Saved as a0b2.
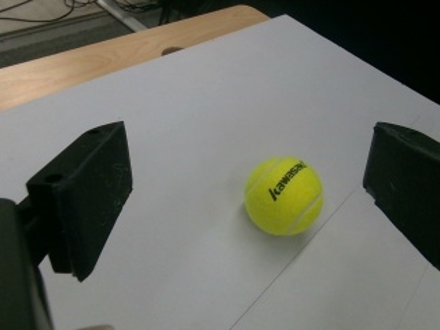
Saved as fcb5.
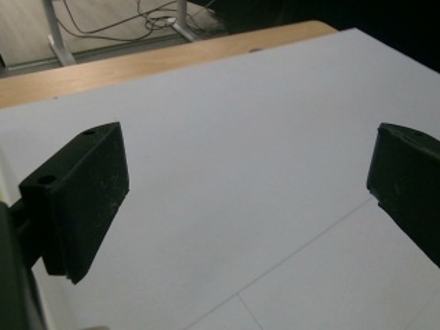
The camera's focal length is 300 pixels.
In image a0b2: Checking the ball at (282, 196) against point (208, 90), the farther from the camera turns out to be point (208, 90).
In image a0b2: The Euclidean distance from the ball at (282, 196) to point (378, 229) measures 13.6 cm.
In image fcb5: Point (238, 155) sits 32.6 cm from the camera.
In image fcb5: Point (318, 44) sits 55.2 cm from the camera.
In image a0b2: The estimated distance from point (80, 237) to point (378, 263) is 27.2 cm.
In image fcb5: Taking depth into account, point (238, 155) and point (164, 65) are 24.3 cm apart.
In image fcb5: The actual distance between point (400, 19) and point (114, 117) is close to 122.8 cm.
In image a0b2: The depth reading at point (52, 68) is 39.9 cm.
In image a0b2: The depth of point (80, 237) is 7.3 cm.
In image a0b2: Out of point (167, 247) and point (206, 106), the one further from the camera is point (206, 106).
